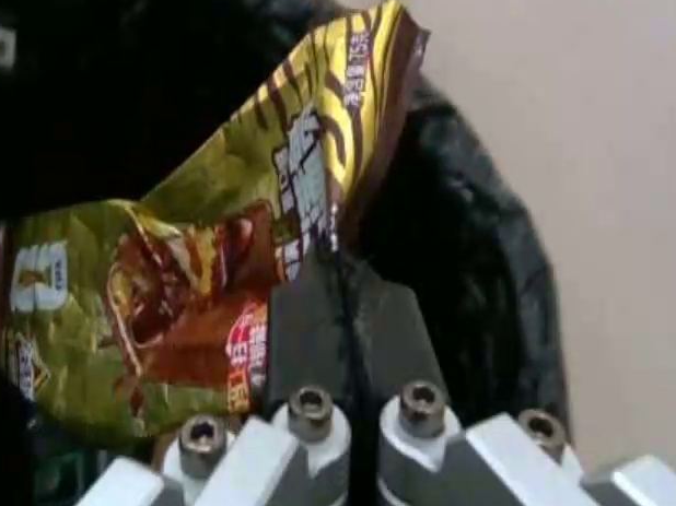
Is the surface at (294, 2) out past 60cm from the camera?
No
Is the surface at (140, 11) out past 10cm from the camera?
Yes
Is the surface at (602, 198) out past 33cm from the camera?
Yes
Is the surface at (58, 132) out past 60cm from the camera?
No
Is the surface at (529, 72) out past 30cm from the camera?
Yes
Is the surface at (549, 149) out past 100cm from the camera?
No
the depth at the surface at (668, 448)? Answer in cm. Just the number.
72
